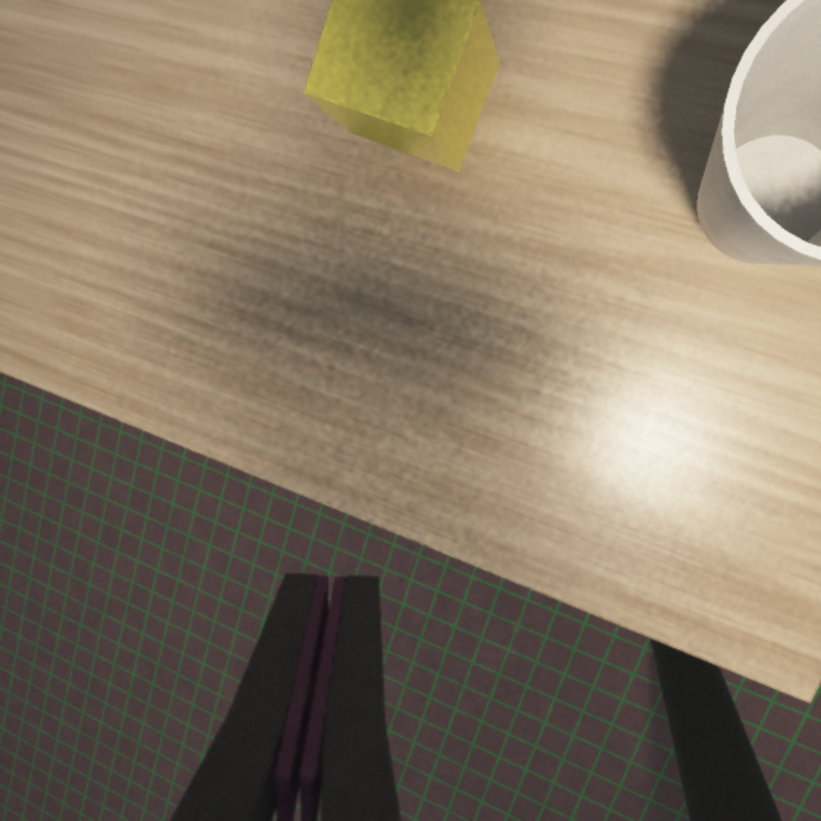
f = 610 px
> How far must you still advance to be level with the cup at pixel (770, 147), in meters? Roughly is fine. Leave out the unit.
0.20
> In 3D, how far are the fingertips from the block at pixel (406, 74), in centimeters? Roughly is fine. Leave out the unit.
22
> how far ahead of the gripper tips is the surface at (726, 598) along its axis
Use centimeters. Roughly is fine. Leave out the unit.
15
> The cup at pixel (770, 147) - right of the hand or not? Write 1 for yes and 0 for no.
1
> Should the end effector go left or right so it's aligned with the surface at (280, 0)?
left
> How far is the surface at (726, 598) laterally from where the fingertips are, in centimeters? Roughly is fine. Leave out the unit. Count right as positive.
17
